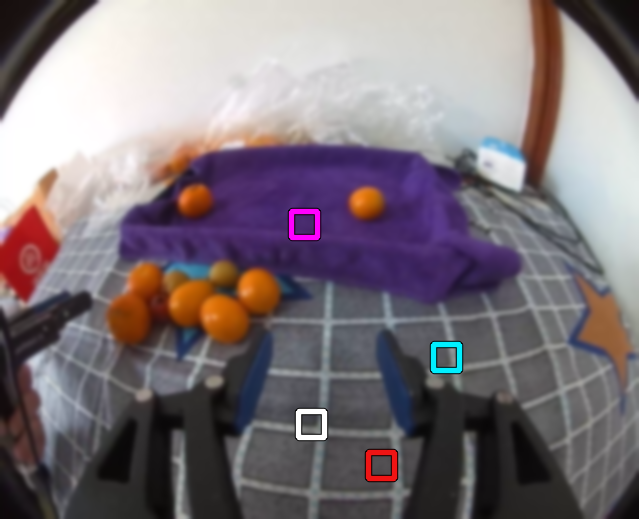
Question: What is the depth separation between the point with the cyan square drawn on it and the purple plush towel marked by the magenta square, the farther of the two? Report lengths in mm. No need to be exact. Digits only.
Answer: 96

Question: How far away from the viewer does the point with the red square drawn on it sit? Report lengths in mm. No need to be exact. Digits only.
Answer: 98

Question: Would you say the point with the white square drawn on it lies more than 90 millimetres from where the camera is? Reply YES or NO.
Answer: YES

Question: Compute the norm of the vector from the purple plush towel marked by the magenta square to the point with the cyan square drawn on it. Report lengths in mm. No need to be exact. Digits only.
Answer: 173

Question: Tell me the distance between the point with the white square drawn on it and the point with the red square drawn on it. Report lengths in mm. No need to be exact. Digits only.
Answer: 46

